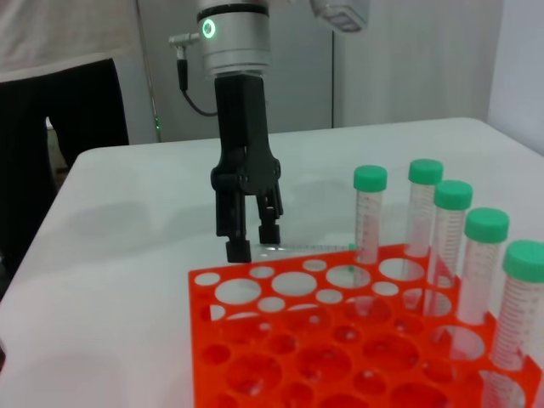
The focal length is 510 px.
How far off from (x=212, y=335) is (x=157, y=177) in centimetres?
37.2

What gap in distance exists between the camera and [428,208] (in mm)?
328

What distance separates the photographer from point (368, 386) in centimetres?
26.7

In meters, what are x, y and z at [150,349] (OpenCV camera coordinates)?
(-0.090, 0.102, 0.364)

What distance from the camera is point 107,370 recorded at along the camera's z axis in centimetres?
34.8

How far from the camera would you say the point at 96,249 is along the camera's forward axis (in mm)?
484

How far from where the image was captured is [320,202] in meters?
0.566

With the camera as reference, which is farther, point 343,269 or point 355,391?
point 343,269

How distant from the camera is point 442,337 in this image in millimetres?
292

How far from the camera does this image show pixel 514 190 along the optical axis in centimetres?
58.8

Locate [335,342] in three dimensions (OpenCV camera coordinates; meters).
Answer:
(0.032, 0.076, 0.285)

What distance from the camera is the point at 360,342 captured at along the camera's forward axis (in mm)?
283

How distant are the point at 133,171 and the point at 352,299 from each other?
41.5cm

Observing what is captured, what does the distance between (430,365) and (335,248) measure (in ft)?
0.683

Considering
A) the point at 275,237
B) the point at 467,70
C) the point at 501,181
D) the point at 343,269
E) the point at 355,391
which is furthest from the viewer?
the point at 467,70

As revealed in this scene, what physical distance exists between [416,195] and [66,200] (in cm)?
40.7

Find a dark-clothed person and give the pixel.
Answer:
[60,128]

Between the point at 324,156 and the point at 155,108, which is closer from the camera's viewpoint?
the point at 324,156
